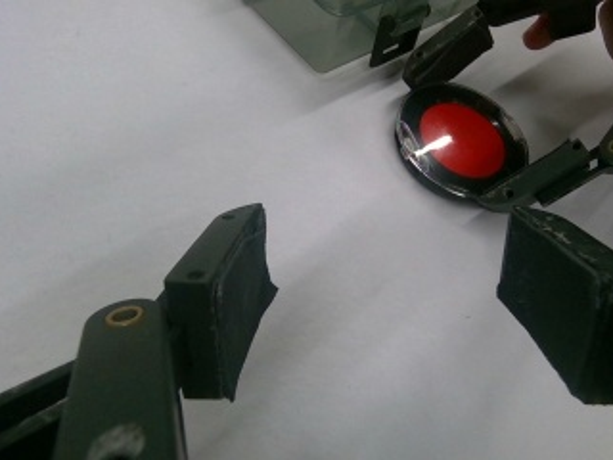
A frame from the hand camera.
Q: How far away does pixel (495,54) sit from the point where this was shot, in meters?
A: 0.216 meters.
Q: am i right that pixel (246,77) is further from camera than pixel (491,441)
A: Yes.
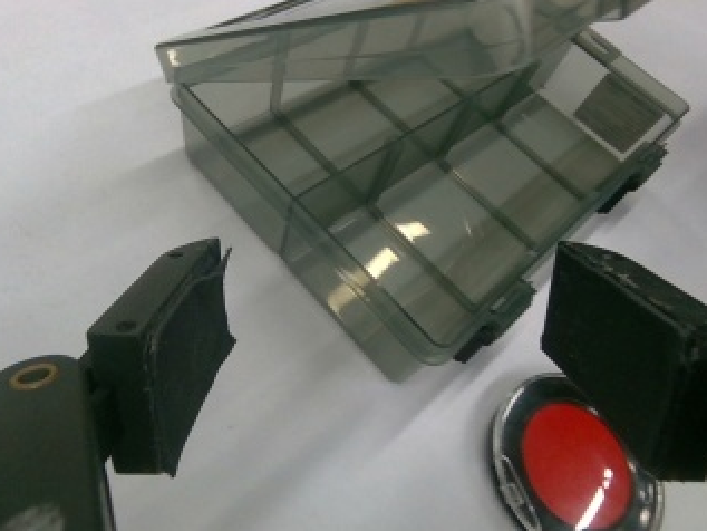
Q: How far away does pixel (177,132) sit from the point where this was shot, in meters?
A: 0.203 meters.
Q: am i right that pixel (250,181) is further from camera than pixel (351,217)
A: No.
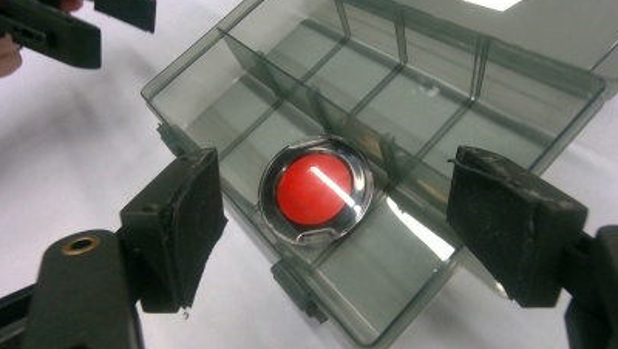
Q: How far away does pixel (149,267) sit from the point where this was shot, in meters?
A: 0.068 meters.
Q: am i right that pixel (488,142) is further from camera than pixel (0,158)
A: No.
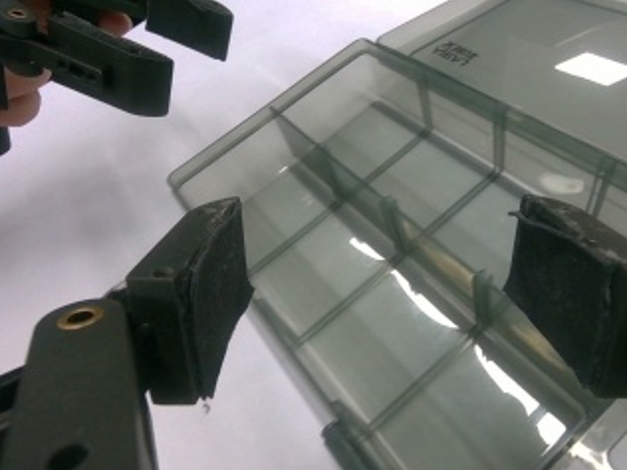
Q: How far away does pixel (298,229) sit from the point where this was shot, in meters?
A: 0.227 meters.
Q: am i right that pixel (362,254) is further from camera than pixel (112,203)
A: No.
